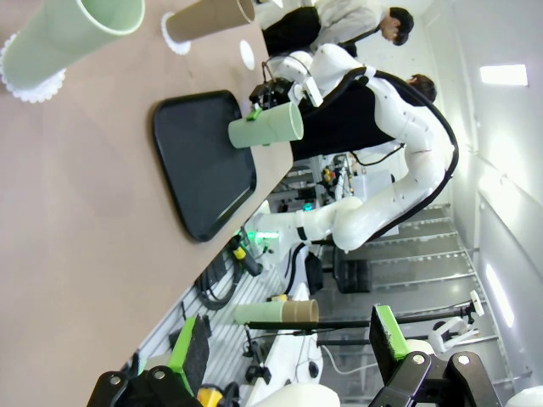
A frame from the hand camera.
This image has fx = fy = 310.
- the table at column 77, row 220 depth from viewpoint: 32.0 cm
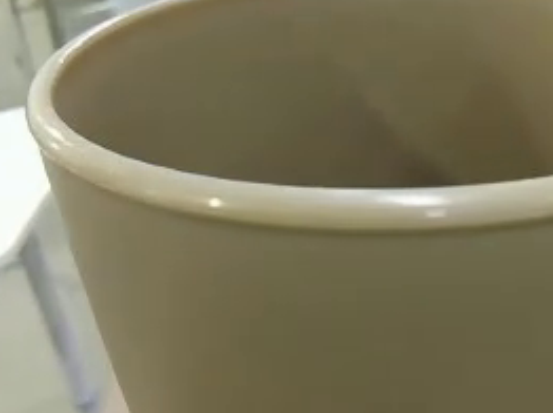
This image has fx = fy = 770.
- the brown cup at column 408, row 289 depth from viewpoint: 5.2 cm
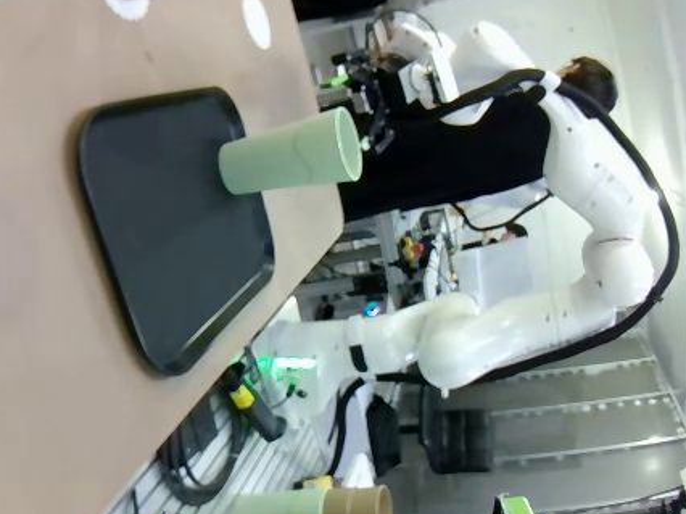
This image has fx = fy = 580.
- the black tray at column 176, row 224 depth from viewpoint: 59.6 cm
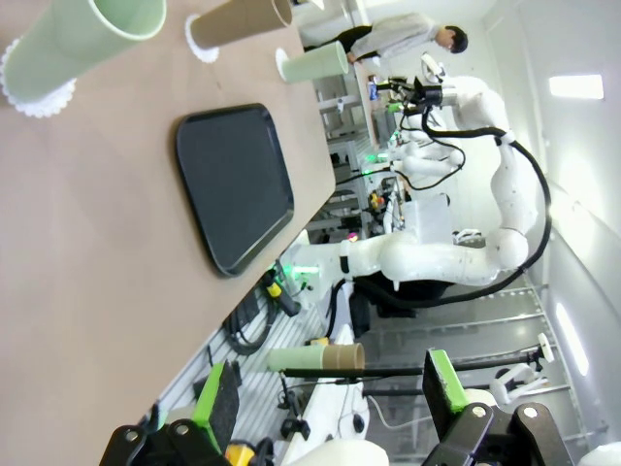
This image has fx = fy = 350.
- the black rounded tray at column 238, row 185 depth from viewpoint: 61.3 cm
